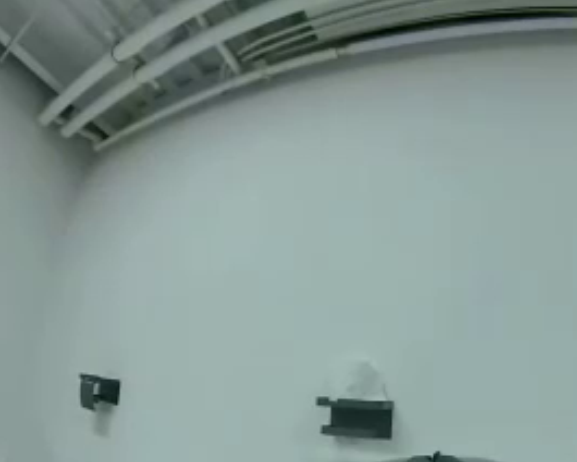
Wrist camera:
From where the camera stands, is pixel (136, 234) or pixel (369, 81) closer?
A: pixel (369, 81)
B: pixel (136, 234)

A

How far does the camera sit from pixel (255, 460)?
A: 54.5 inches
B: 33.1 inches

B

I'm trying to figure out if pixel (251, 443) or pixel (288, 234) is closer to the camera. Which?
A: pixel (288, 234)
B: pixel (251, 443)

B

Along the viewing direction, how far away is pixel (164, 441)?
A: 41.8 inches
B: 91.5 inches
C: 200.4 inches
D: 19.1 inches

A

